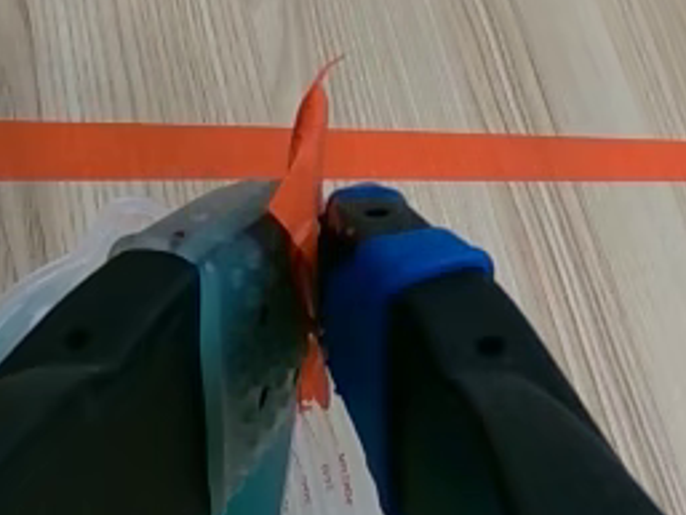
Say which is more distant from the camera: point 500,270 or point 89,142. Point 500,270 is the farther one.
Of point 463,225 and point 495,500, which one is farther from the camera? That's point 463,225.
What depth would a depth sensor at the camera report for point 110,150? About 32.1cm.
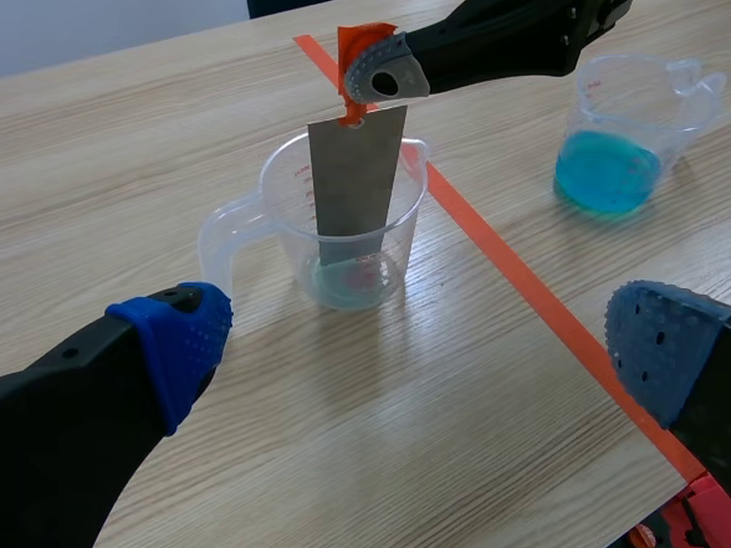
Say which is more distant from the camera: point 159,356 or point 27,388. Point 159,356 is the farther one.
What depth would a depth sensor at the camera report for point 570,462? About 25.4cm.
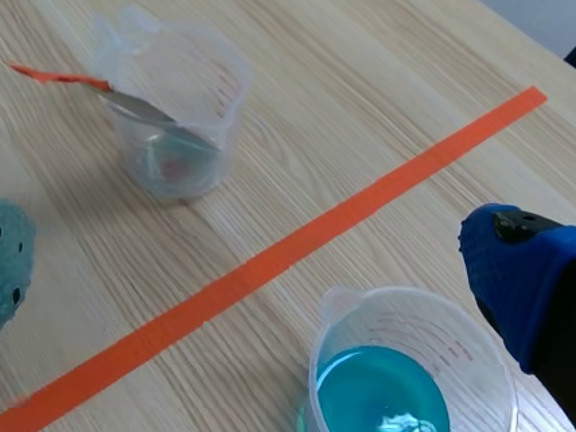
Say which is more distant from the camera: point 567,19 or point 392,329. Point 567,19 is the farther one.
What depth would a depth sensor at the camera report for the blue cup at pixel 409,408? About 27.7cm.
